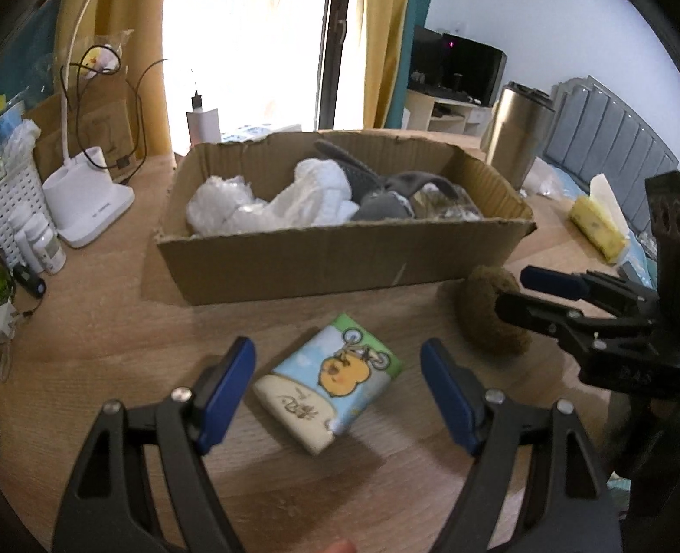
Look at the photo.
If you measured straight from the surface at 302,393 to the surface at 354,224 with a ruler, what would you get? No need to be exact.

3 inches.

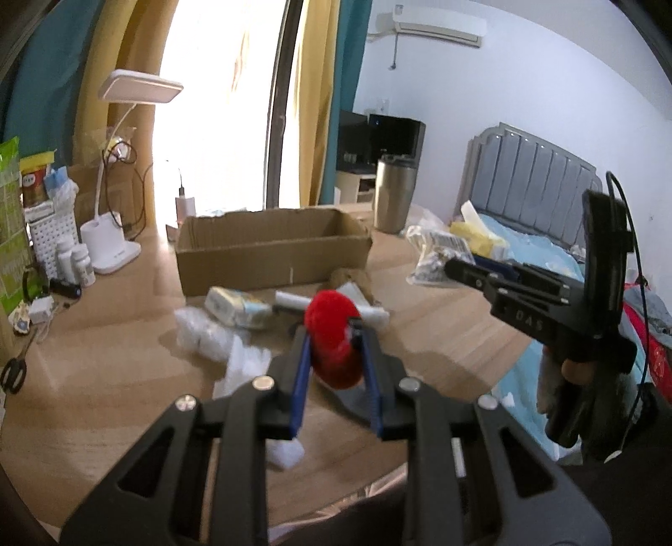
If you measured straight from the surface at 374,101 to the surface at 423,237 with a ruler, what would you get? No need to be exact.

89 inches.

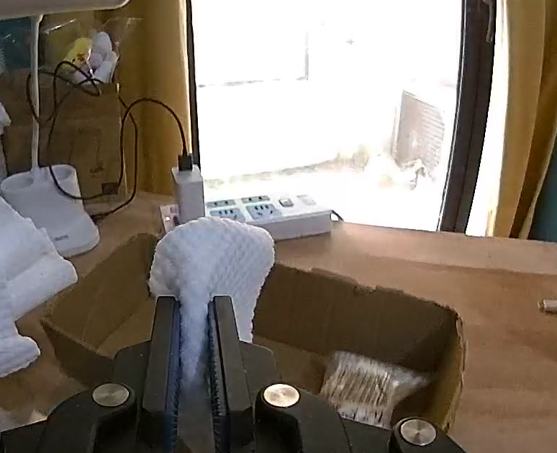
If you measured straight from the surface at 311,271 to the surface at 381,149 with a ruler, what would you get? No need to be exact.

64 inches.

